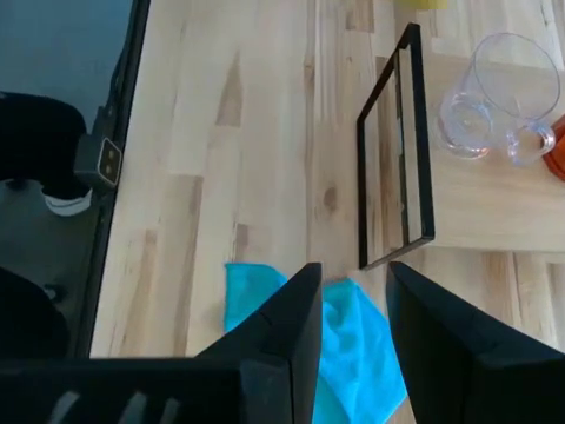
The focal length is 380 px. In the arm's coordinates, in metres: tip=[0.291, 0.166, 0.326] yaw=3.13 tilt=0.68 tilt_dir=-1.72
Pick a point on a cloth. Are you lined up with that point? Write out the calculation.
Cloth: at (360, 392)
Where the gripper would land, going straight down: (298, 321)
Offset right in the image ≈ 0.068 m
Offset up in the image ≈ -0.075 m
Image right, in the arm's axes = (cos(yaw), sin(yaw)) = (cos(3.13), sin(3.13)) = (-1.000, 0.012)
Image up, in the arm's axes = (-sin(yaw), cos(yaw)) = (-0.012, -1.000)
Move = offset right × image right + offset up × image up = 0.068 × (-1.000, 0.012) + (-0.075) × (-0.012, -1.000) = (-0.067, 0.076) m
Target = tip + move = (0.291, 0.166) + (-0.067, 0.076) = (0.224, 0.242) m
Distance to move = √((-0.067)² + 0.076²) = 0.101 m
Lined up (within 0.02 m)? 0.101 ≥ 0.02, so no
